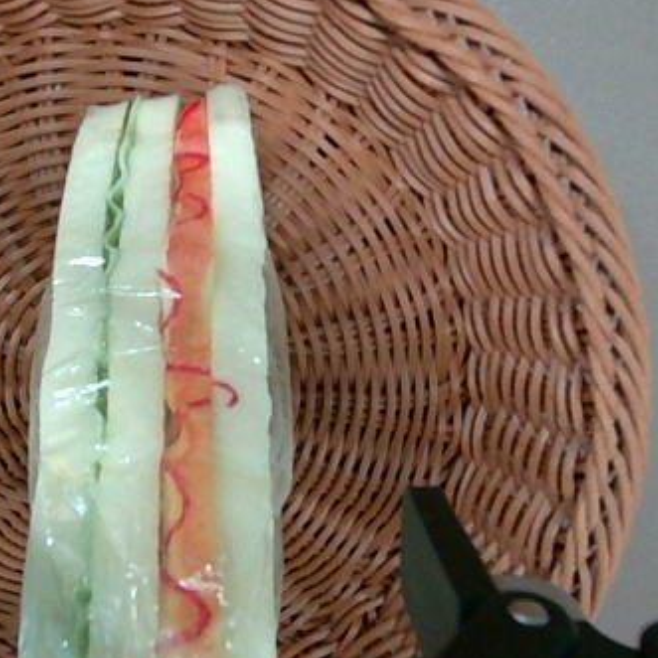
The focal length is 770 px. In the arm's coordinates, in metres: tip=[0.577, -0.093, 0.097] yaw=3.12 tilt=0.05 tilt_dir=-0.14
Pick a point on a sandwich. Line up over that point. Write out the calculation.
Sandwich: pixel (158, 420)
Spot straight below the gripper: (180, 497)
Offset right in the picture ≈ -0.003 m
Offset up in the picture ≈ 0.019 m
Picture right, in the arm's axes = (cos(yaw), sin(yaw)) = (cos(3.12), sin(3.12)) = (-1.000, 0.022)
Picture up, in the arm's axes = (-sin(yaw), cos(yaw)) = (-0.022, -1.000)
Move = offset right × picture right + offset up × picture up = -0.003 × (-1.000, 0.022) + 0.019 × (-0.022, -1.000) = (0.003, -0.019) m
New position = tip + move = (0.577, -0.093) + (0.003, -0.019) = (0.580, -0.112) m
Distance to move = √(0.003² + (-0.019)²) = 0.019 m
Lined up to begin with (within 0.02 m)? 0.019 < 0.02, so yes
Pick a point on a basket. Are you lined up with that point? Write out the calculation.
Basket: pixel (432, 162)
Spot straight below the gripper: (180, 497)
Offset right in the picture ≈ 0.066 m
Offset up in the picture ≈ 0.067 m
Picture right, in the arm's axes = (cos(yaw), sin(yaw)) = (cos(3.12), sin(3.12)) = (-1.000, 0.022)
Picture up, in the arm's axes = (-sin(yaw), cos(yaw)) = (-0.022, -1.000)
Move = offset right × picture right + offset up × picture up = 0.066 × (-1.000, 0.022) + 0.067 × (-0.022, -1.000) = (-0.067, -0.066) m
New position = tip + move = (0.577, -0.093) + (-0.067, -0.066) = (0.510, -0.159) m
Distance to move = √((-0.067)² + (-0.066)²) = 0.094 m
Lined up (within 0.02 m)? 0.094 ≥ 0.02, so no
